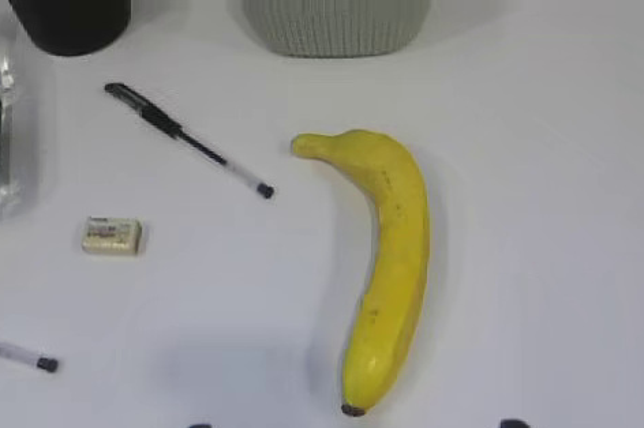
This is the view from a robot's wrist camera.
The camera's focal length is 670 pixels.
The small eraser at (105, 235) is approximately 0.023m in width.
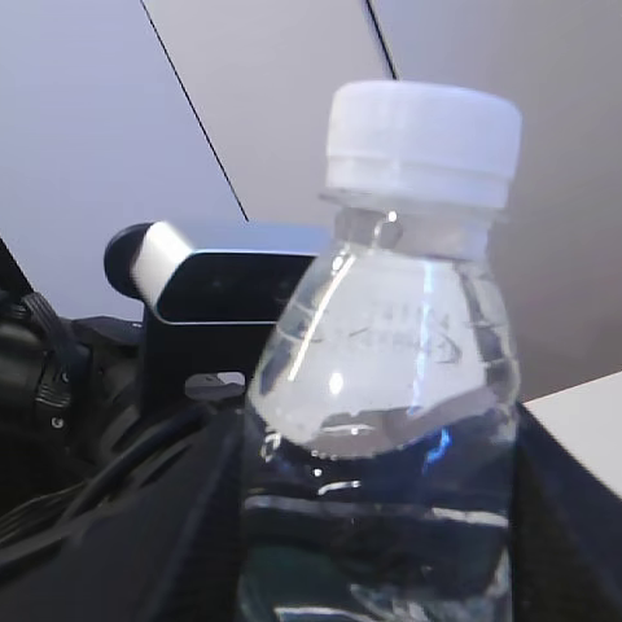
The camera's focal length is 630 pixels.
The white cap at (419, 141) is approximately 0.017m in width.
